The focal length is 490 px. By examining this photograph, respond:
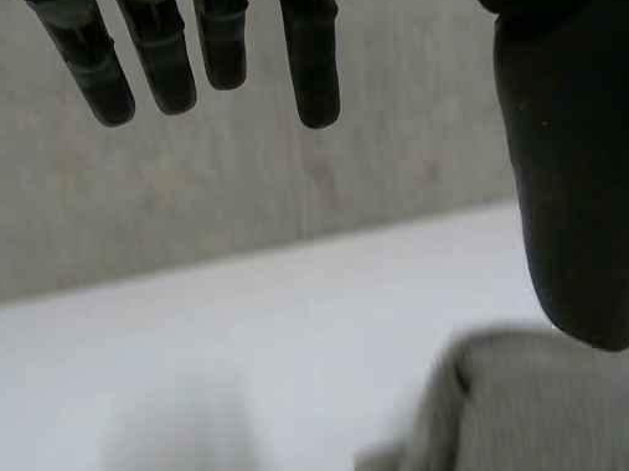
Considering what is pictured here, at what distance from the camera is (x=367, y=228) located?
2.452 ft

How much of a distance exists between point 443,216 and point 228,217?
336 millimetres

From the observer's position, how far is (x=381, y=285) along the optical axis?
0.59 m

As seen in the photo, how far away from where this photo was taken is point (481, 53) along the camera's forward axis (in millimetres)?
722

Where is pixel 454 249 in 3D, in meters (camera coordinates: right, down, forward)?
(0.190, 0.019, 0.661)

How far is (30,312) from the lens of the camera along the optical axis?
1.973ft

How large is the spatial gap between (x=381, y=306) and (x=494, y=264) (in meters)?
0.17

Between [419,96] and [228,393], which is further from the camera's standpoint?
[419,96]

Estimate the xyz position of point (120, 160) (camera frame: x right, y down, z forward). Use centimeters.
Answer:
(-24.8, -9.6, 62.3)

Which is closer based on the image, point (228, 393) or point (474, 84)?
point (228, 393)

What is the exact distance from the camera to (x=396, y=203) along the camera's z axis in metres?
0.75

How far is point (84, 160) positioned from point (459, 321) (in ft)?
1.61

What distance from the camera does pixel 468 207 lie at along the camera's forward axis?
2.587 ft

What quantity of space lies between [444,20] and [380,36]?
0.10 metres

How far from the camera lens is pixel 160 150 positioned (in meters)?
0.63

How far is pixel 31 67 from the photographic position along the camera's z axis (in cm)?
56.7

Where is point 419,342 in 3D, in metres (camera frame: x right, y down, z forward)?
(0.106, 0.108, 0.489)

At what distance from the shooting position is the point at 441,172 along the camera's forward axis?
0.76m

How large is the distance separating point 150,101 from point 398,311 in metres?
0.40

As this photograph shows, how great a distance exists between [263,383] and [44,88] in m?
0.44
